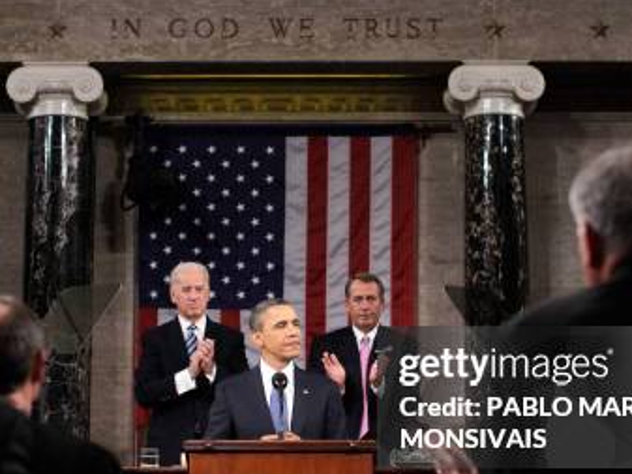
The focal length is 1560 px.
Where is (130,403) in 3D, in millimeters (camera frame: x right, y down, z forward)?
(-1423, 1279, 11884)

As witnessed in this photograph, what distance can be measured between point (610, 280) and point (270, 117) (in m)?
9.49

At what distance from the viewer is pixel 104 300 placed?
11.5 m

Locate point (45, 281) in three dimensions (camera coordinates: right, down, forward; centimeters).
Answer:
(-192, 32, 1103)

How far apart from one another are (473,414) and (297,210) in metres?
7.84

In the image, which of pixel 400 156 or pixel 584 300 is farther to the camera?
pixel 400 156

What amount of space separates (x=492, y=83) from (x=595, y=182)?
8.51 m

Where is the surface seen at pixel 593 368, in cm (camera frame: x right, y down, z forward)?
(49, 23, 275)

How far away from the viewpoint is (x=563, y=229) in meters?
12.2

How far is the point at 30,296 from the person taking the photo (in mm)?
11005

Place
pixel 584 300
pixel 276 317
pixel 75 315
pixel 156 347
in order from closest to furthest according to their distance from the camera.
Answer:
pixel 584 300, pixel 276 317, pixel 156 347, pixel 75 315

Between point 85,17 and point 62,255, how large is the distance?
5.82ft

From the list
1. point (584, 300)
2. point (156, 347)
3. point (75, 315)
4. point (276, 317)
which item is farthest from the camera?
point (75, 315)

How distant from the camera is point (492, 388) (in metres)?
3.24

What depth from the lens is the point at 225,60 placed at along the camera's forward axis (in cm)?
1135

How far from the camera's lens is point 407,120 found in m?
12.2

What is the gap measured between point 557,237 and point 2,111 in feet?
14.6

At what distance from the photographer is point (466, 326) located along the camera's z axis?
11.1 metres

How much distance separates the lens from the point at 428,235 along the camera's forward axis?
39.7ft

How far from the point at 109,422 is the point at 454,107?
3529mm

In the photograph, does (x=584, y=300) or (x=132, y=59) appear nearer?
(x=584, y=300)

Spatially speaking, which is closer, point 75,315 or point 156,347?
point 156,347

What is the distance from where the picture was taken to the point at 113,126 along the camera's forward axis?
1213 cm
